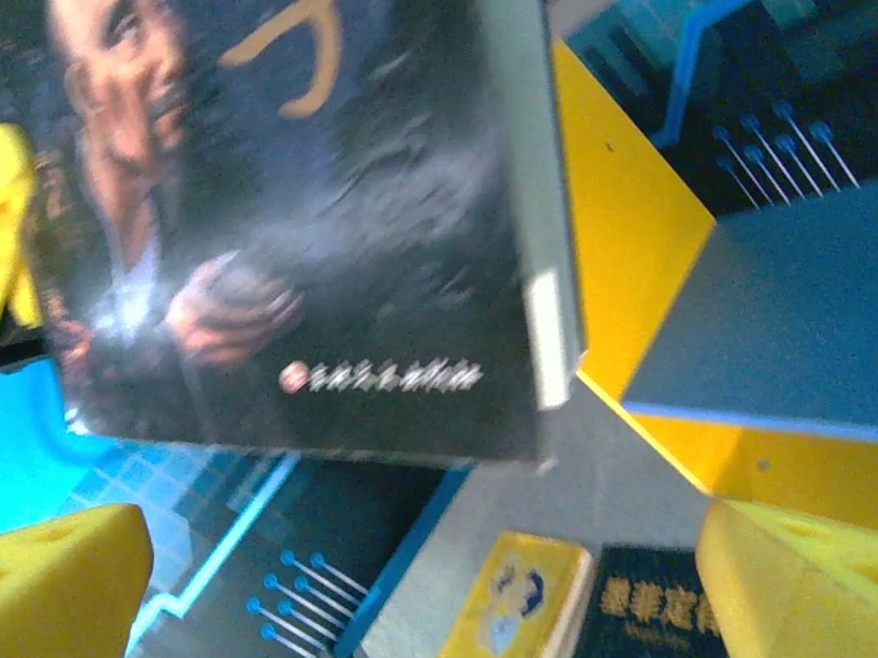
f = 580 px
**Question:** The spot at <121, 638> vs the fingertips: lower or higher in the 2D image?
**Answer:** lower

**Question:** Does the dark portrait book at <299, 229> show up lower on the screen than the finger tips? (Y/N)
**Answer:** N

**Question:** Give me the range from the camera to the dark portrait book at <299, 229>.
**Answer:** 10.6 cm

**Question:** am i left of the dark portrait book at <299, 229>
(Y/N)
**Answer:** N

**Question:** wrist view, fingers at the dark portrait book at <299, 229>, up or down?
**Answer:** up

